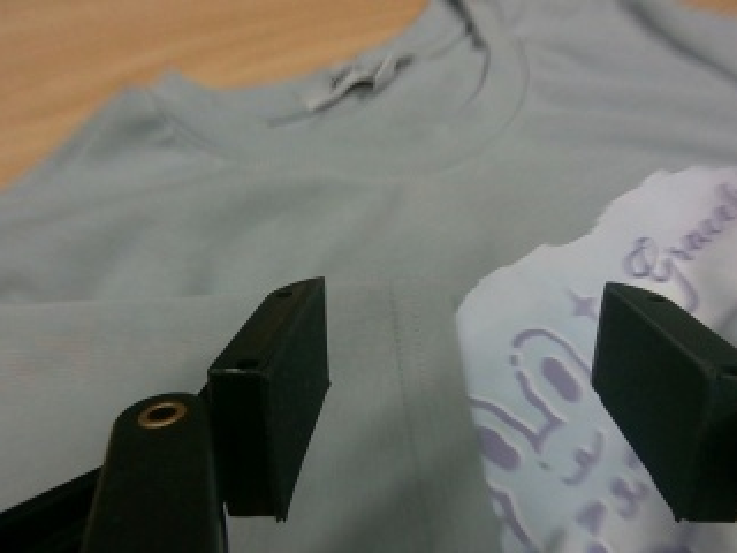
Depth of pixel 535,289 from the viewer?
Looks like 0.157 m.

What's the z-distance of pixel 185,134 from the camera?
Pixel 185,134 sits about 0.197 m away.

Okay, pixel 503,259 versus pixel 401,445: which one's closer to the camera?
Pixel 401,445 is in front.

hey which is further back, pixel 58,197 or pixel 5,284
Pixel 58,197.

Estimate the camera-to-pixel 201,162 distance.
It's about 0.189 m away.

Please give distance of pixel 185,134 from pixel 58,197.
That's roughly 0.049 m.

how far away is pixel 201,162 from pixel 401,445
They're about 0.127 m apart.

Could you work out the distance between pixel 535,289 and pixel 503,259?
Somewhere around 0.015 m.

